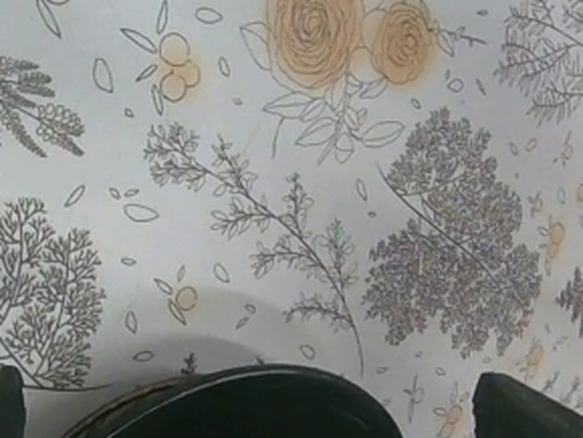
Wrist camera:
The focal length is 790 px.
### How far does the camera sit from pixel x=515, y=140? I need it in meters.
I'd estimate 0.331 m.

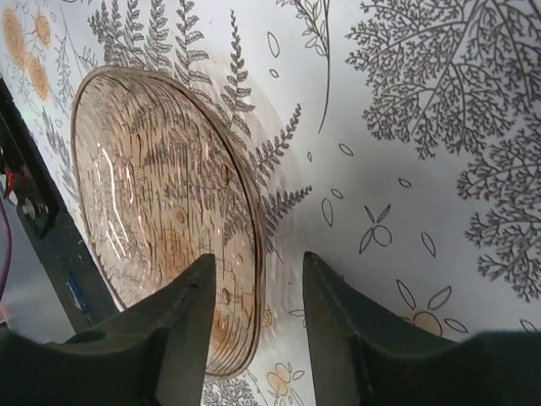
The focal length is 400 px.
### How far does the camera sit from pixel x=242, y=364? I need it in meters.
I'd estimate 0.203 m.

